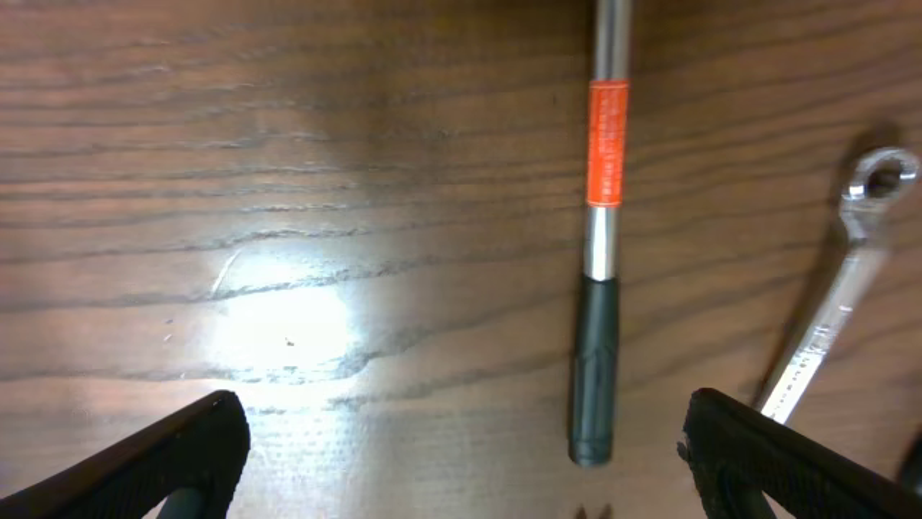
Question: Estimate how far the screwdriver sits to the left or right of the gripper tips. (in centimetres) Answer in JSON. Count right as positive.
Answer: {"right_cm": 4.6}

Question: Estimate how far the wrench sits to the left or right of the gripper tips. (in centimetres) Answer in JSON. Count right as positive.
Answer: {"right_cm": 13.4}

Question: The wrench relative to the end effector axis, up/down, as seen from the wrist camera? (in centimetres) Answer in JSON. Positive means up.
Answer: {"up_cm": 3.0}

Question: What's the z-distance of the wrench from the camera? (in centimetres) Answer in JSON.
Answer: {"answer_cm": 14.8}

